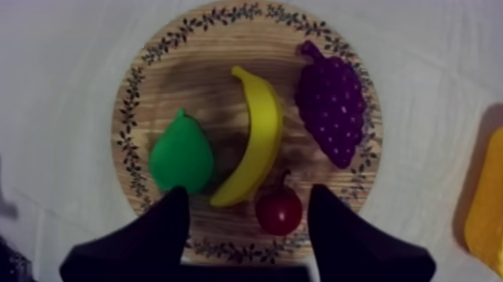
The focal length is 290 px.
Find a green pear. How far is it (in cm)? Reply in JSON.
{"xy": [181, 156], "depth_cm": 27.0}
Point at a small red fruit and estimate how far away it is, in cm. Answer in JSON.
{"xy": [279, 211], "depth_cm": 27.3}
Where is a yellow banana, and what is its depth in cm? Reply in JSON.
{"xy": [258, 146], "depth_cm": 28.1}
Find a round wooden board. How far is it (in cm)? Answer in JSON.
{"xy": [203, 82], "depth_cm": 31.4}
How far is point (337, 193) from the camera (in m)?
0.307
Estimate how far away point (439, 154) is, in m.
0.316
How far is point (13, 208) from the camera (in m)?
0.316
